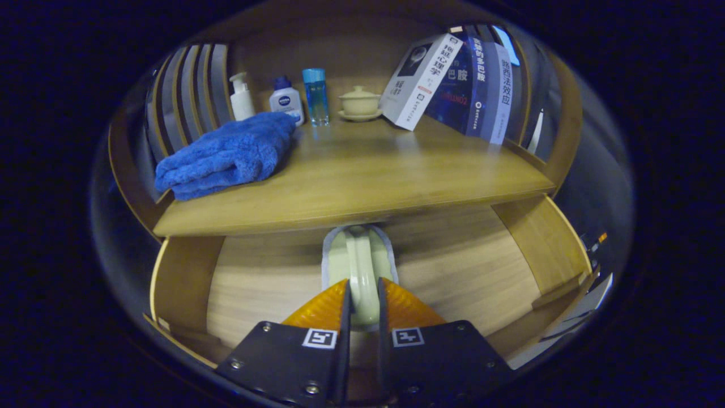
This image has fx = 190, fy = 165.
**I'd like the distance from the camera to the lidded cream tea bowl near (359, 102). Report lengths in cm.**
about 26.6 centimeters

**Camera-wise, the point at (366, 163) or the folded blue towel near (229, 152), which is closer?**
the folded blue towel near (229, 152)

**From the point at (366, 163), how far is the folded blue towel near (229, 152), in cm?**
about 14.1 centimeters

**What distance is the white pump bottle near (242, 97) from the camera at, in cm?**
about 22.7 centimeters

